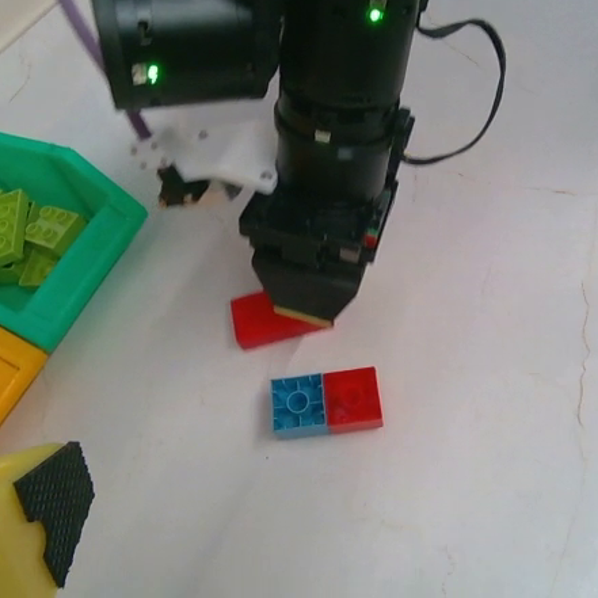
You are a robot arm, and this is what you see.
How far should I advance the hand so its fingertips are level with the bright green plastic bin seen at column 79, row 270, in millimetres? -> 246 millimetres
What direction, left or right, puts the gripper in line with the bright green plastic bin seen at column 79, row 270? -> left
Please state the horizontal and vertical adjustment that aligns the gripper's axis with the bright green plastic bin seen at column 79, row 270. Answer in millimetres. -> left: 175 millimetres, then down: 79 millimetres
